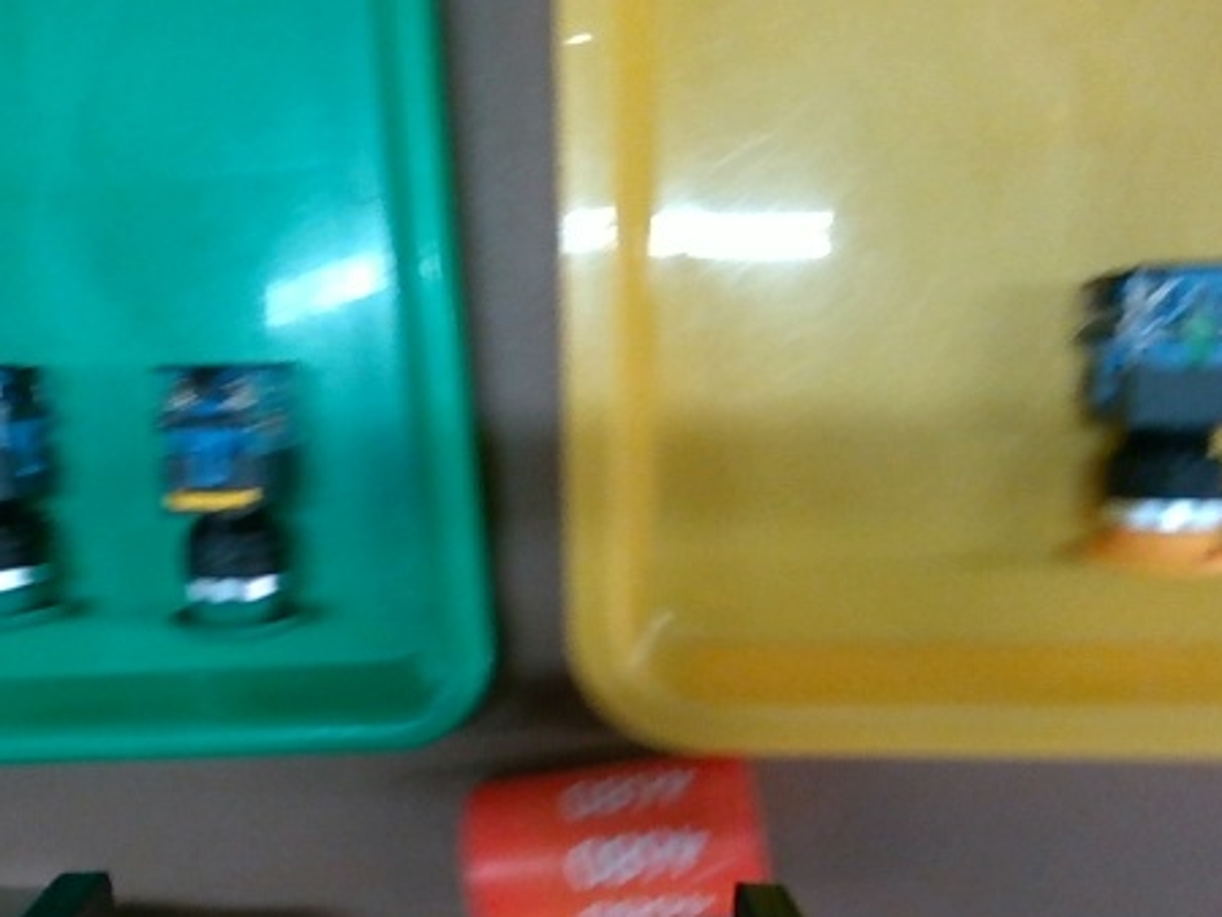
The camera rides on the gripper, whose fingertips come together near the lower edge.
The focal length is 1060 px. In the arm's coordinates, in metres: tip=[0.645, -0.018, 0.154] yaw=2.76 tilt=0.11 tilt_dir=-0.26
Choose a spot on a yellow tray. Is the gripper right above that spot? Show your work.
Yellow tray: at (880, 110)
Spot straight below the gripper: (520, 653)
Offset right in the image ≈ 0.099 m
Offset up in the image ≈ 0.153 m
Image right, in the arm's axes = (cos(yaw), sin(yaw)) = (cos(2.76), sin(2.76)) = (-0.928, 0.372)
Image up, in the arm's axes = (-sin(yaw), cos(yaw)) = (-0.372, -0.928)
Move = offset right × image right + offset up × image up = 0.099 × (-0.928, 0.372) + 0.153 × (-0.372, -0.928) = (-0.149, -0.105) m
Target = tip + move = (0.645, -0.018) + (-0.149, -0.105) = (0.496, -0.123) m
Length of the move = √((-0.149)² + (-0.105)²) = 0.182 m
Lined up (within 0.02 m)? 0.182 ≥ 0.02, so no
